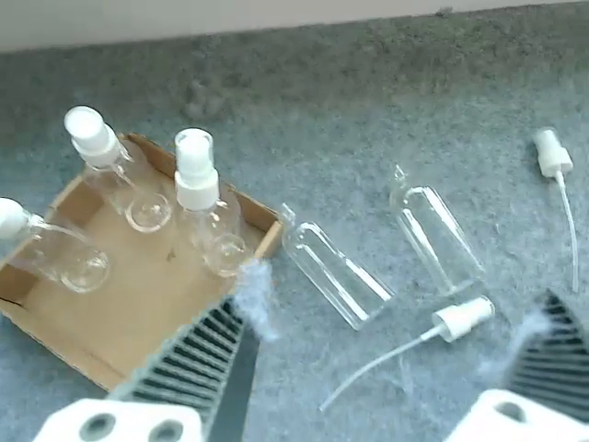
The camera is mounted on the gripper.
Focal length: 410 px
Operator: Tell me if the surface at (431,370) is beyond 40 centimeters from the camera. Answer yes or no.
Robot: No
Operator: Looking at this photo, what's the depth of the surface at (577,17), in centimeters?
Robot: Around 41.4 centimeters
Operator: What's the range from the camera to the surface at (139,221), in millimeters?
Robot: Around 350 millimeters
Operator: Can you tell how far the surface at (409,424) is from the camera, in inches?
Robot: Around 11.2 inches
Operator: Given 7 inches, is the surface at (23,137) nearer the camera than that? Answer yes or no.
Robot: No
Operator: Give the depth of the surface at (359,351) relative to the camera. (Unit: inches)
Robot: Around 12.0 inches
